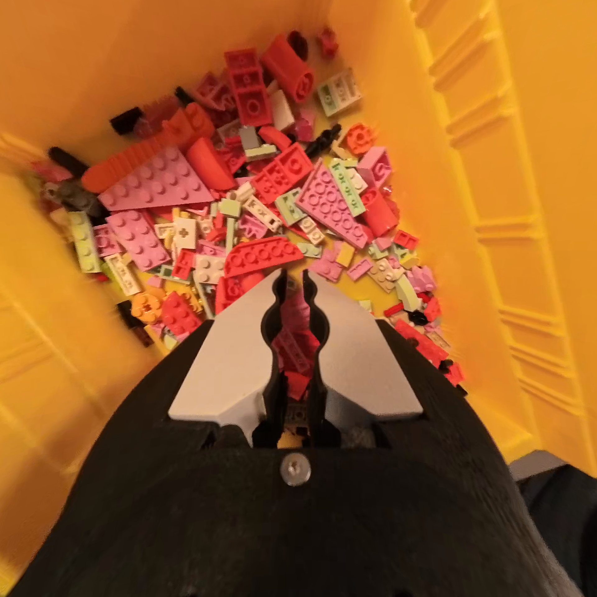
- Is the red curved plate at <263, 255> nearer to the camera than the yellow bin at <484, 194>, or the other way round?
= yellow bin
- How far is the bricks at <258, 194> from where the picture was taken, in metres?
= 0.144
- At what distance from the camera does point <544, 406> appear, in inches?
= 5.5
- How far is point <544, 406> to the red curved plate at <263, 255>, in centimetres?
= 17.7
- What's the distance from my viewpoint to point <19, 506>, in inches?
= 3.0
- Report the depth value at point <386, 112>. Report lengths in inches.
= 5.2
